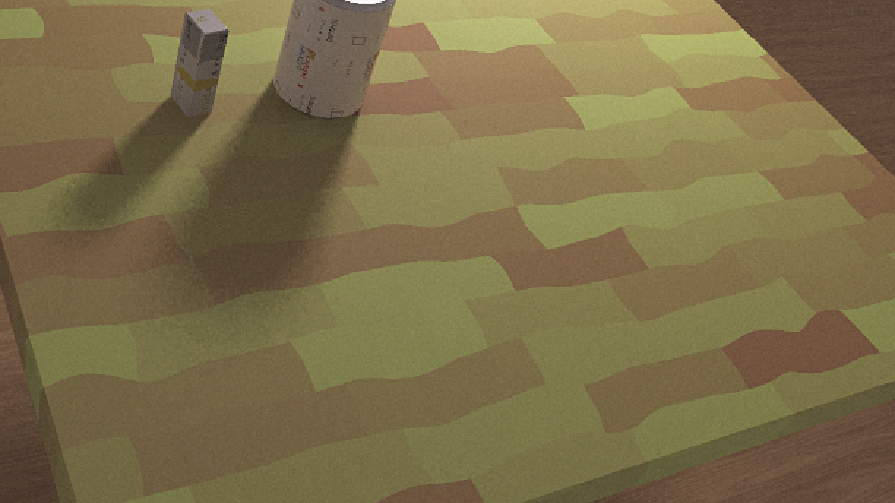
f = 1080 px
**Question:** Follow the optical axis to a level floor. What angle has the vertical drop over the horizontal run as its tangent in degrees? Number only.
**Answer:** 42

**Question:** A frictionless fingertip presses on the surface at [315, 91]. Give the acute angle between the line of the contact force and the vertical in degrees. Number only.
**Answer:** 90

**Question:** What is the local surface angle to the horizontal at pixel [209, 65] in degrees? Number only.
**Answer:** 90

